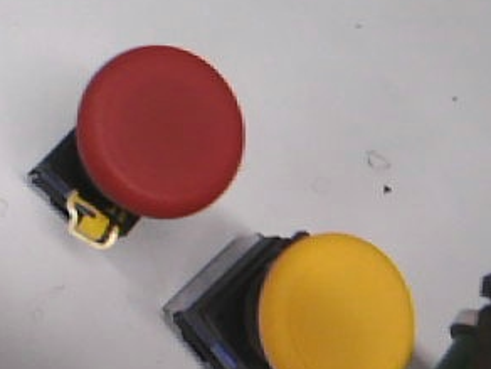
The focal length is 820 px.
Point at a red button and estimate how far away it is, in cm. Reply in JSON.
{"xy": [160, 127], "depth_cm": 18.0}
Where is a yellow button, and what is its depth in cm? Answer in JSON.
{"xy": [335, 300], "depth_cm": 18.7}
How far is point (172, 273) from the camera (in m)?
0.25
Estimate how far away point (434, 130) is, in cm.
29.3
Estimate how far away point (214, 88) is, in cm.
18.6
